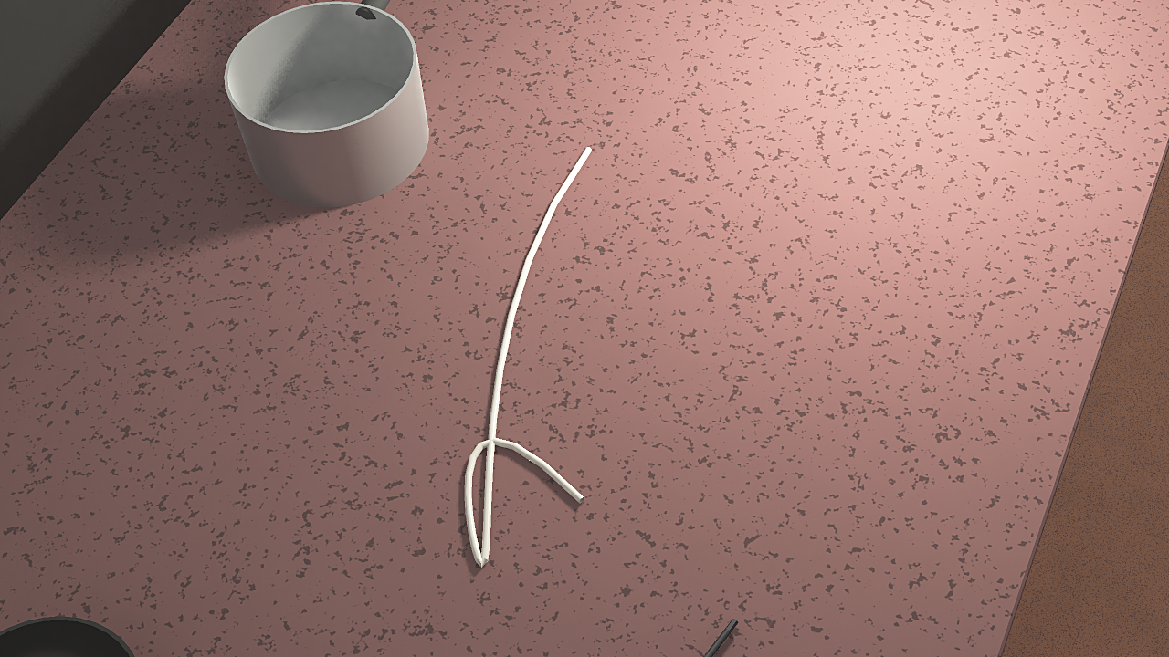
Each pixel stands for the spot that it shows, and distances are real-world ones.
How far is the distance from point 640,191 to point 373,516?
0.392 metres

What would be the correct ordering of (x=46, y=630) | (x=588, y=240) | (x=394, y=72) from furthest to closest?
1. (x=394, y=72)
2. (x=588, y=240)
3. (x=46, y=630)

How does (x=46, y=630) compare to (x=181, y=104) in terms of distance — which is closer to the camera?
(x=46, y=630)

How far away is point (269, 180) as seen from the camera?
1.514 meters

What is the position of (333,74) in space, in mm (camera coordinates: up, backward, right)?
(240, -1605, -237)

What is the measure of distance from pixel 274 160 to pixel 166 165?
0.139 meters

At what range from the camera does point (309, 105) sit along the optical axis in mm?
1593

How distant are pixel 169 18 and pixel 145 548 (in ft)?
2.575

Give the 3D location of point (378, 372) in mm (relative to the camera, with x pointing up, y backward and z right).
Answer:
(-36, -1391, -168)

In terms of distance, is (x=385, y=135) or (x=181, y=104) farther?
(x=181, y=104)

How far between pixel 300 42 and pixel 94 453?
43.9 centimetres

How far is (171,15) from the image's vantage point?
188.2cm

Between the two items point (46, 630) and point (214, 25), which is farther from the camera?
point (214, 25)

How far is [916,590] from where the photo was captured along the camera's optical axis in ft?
4.037

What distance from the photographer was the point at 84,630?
1.209 m

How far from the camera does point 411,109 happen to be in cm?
149.0

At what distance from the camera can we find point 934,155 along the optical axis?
1.503 m

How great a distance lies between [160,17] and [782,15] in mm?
696

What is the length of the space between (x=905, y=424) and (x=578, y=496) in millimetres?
261

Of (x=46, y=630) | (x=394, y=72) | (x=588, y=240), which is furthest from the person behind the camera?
(x=394, y=72)

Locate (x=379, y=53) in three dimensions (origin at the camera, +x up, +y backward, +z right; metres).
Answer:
(0.255, -1.574, -0.190)

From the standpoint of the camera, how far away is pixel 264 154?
1.484 metres

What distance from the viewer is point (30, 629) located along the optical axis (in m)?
1.209
